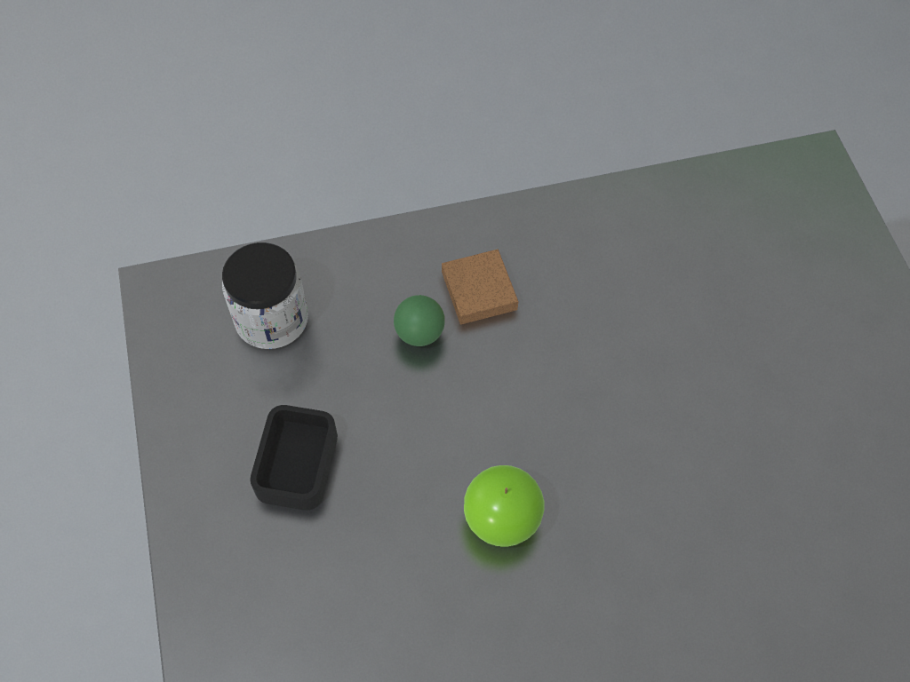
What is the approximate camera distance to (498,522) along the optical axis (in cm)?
102.2

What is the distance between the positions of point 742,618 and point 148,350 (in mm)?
692

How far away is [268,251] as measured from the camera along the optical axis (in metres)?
1.127

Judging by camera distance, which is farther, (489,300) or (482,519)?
(489,300)

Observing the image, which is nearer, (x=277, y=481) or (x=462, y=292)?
(x=277, y=481)

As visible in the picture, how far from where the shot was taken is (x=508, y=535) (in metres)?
1.028

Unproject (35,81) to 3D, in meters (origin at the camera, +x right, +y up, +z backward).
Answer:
(-0.986, 0.610, -2.489)

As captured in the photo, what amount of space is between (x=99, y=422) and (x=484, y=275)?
1152 millimetres

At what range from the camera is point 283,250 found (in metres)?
1.128

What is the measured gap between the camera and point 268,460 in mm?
1117

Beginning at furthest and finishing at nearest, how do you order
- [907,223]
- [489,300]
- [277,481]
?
[907,223] → [489,300] → [277,481]

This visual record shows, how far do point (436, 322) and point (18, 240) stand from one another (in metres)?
1.463

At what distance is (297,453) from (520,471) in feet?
0.796

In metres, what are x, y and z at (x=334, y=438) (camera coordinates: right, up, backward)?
(-0.127, -0.102, -1.115)

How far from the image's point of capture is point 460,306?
119.0cm

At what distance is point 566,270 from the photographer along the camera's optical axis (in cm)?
123.9

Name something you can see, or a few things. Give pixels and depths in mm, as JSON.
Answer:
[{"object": "jar", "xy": [265, 295], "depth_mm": 1101}, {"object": "ball", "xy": [419, 321], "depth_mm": 1143}]

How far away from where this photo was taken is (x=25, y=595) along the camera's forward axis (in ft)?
6.253
